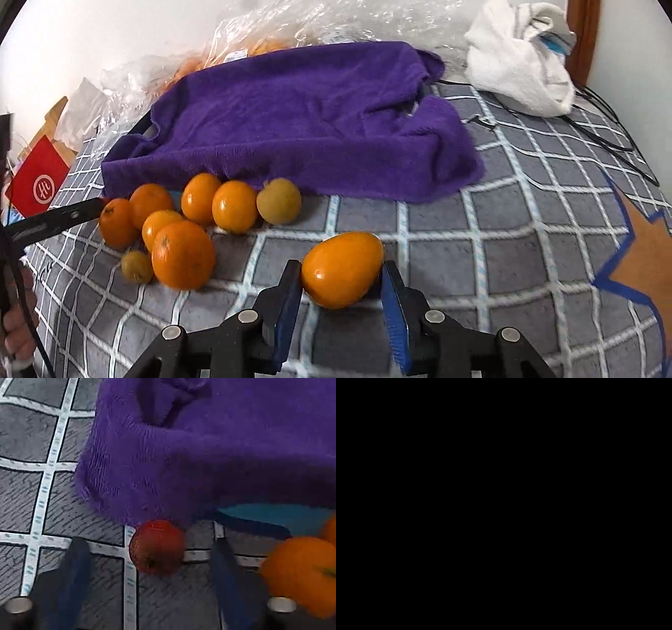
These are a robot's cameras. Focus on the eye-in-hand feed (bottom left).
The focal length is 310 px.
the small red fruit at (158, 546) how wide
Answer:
2.3 cm.
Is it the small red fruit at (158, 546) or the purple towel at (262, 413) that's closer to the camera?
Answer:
The small red fruit.
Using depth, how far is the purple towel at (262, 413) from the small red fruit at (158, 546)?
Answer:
12.2 cm.
